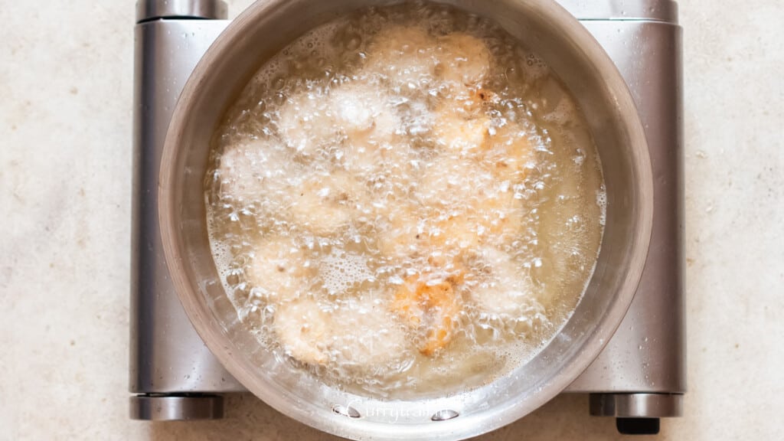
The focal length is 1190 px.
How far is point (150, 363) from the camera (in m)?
0.594
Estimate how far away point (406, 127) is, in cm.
60.7
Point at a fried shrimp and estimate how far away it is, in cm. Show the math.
Pixel: (429, 309)
Edge pixels: (422, 275), (437, 351)
Span in the image = √((437 − 422)² + (351 − 275)²) = 77 px
Physical span ≈ 3.9 cm
Depth = focal length × physical span / span in the image = 1190 × 3.9 / 77 = 60.3 cm
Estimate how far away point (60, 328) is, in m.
0.641
